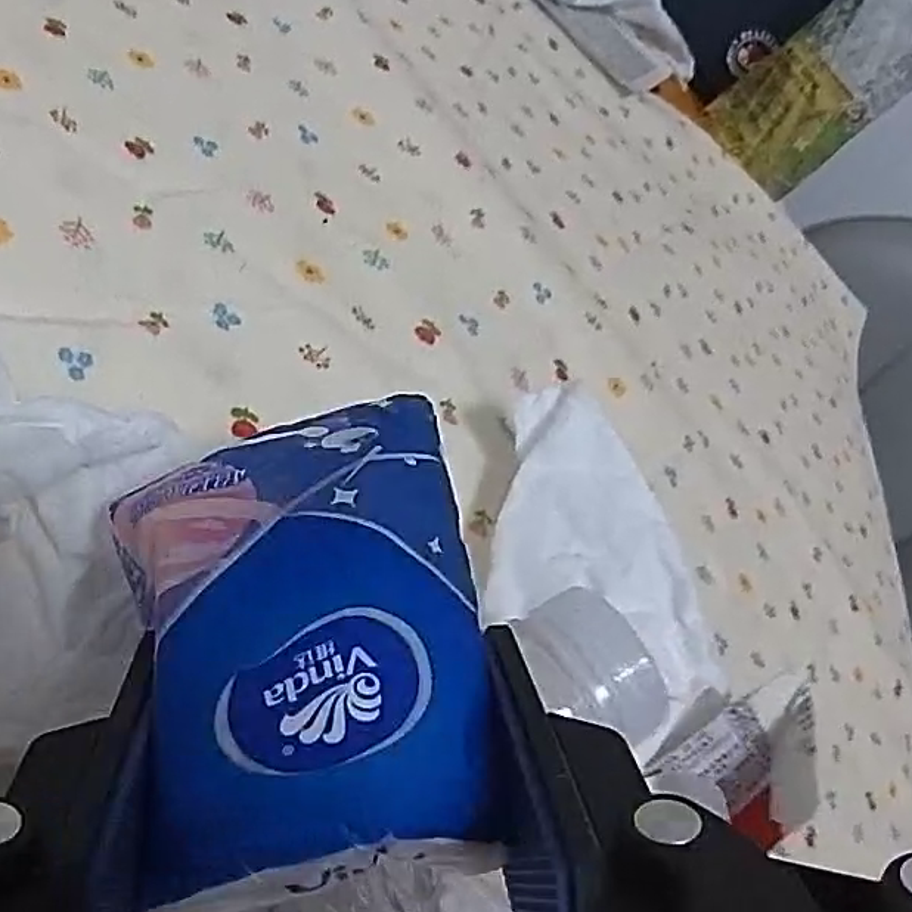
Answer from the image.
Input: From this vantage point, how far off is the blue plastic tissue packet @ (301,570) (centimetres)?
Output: approximately 10.9 centimetres
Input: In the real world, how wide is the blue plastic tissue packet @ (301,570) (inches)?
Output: approximately 1.6 inches
